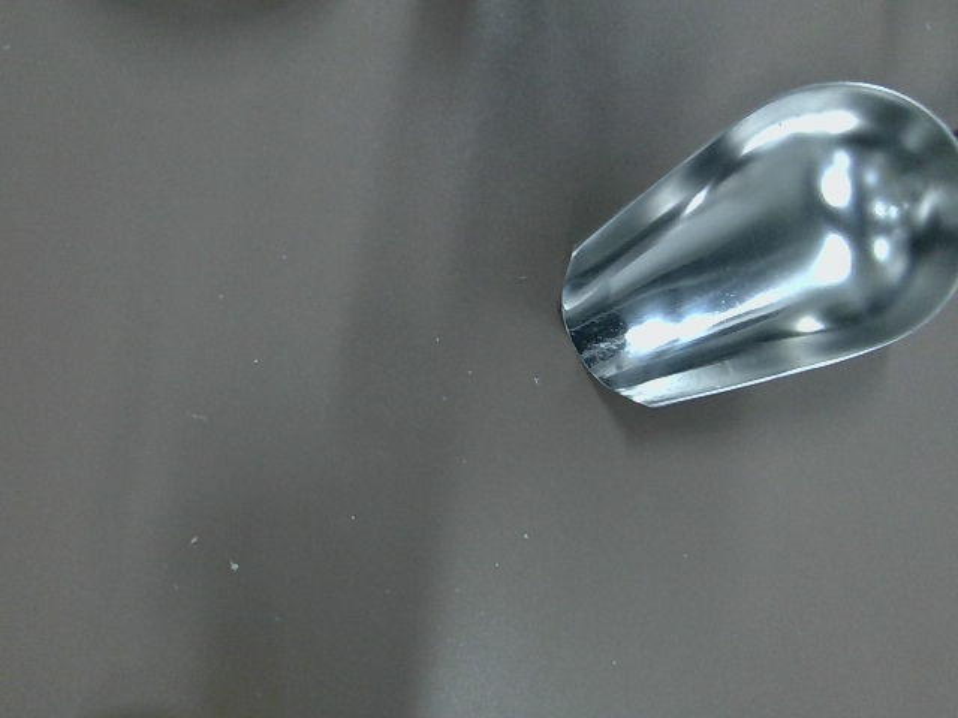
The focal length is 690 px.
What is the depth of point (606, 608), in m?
0.285
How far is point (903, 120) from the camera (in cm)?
25.8
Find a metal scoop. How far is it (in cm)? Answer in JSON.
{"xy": [762, 249], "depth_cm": 26.3}
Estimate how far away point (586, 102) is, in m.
0.295
